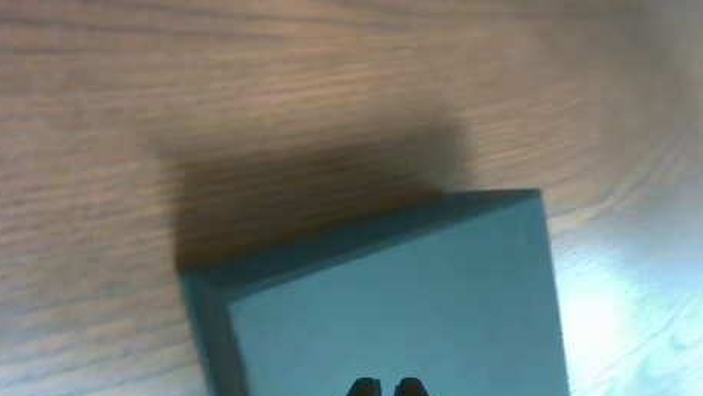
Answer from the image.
Find the depth of the surface at (323, 94). Tell me briefly.
The depth is 317 mm.
Is the surface at (618, 295) more than 900 mm from where the picture was taken? Yes or no?
no
checking depth order, the surface at (625, 54) or the surface at (414, 90) nearer the camera? Tell me briefly.
It's the surface at (414, 90).
